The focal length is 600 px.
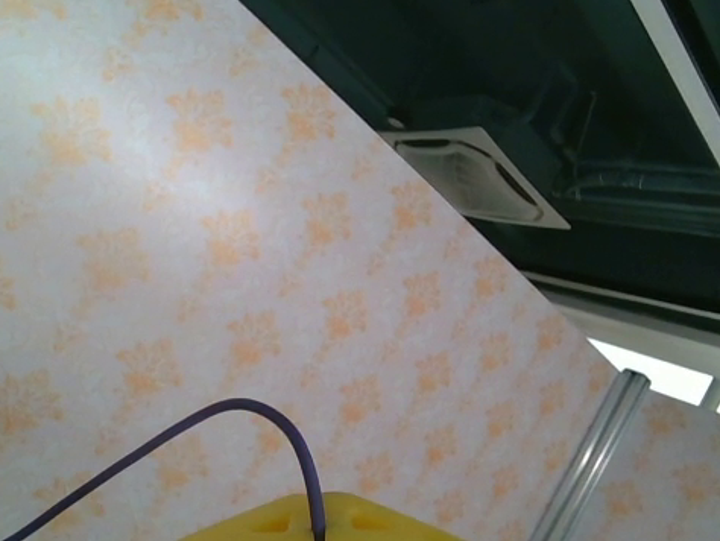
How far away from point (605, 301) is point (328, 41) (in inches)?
90.74

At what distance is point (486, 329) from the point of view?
0.690m

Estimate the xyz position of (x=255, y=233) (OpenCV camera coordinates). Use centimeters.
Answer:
(-8.8, -3.1, 50.1)

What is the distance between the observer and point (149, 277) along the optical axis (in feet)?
1.492

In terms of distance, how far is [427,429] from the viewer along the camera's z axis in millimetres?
669

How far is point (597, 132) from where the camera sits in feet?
10.795

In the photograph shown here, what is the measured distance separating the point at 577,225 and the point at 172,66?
380.8 centimetres

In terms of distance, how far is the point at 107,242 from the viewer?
43.2 cm

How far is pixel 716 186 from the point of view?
2817mm

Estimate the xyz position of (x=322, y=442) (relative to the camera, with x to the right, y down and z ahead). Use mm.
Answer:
(-37, 172, 586)

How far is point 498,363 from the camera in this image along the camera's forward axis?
2.347ft

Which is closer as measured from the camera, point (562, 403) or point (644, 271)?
point (562, 403)

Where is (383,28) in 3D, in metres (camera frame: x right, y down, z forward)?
(0.103, -1.112, 2.821)

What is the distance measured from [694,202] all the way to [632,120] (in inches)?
20.17

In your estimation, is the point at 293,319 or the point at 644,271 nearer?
the point at 293,319

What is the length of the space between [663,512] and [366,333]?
485mm

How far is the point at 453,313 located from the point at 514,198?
2.930m

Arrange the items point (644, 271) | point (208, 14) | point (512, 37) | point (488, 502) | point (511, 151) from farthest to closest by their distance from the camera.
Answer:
point (644, 271) → point (511, 151) → point (512, 37) → point (488, 502) → point (208, 14)

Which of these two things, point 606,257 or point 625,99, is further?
point 606,257

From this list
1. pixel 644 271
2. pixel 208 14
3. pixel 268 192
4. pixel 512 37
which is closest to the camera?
pixel 208 14

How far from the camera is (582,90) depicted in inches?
122.11

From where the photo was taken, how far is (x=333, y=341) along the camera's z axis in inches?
22.45

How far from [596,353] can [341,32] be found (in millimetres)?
2266
